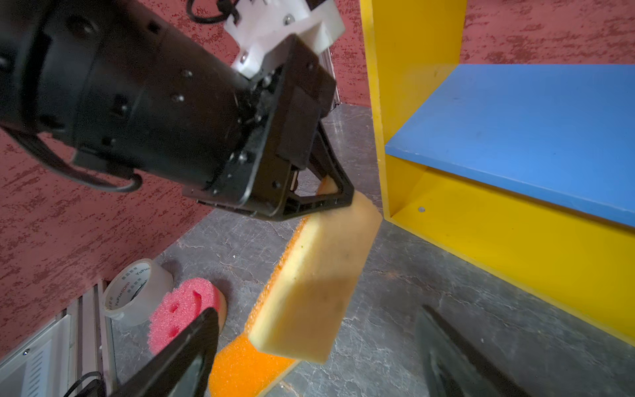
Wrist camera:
> Tell me if pixel x=200, y=141 is farther away than the orange-and-cream sponge located at x=314, y=275. (yes/no)
No
> How far does pixel x=260, y=78 lie from the point of view of this shot? Tell me briefly.
From where the picture was taken, pixel x=260, y=78 is about 9.9 centimetres away.
> I need the actual distance from the orange-and-cream sponge located at x=314, y=275 to pixel x=416, y=250, not the on-screen one. Tell me briefly.
The 3D distance between the orange-and-cream sponge located at x=314, y=275 and pixel x=416, y=250 comes to 22.8 centimetres.
> Please identify which of pixel x=193, y=213 and pixel x=245, y=251 is nearest the camera. Tell me briefly.
Checking pixel x=193, y=213 against pixel x=245, y=251, the one with less depth is pixel x=245, y=251.
> Tell me if pixel x=143, y=207 is beyond 60 centimetres from the camera. (yes/no)
No
> Say the depth of pixel x=148, y=195. Tell me briefly.
From the lens, pixel x=148, y=195 is about 47.4 centimetres away.
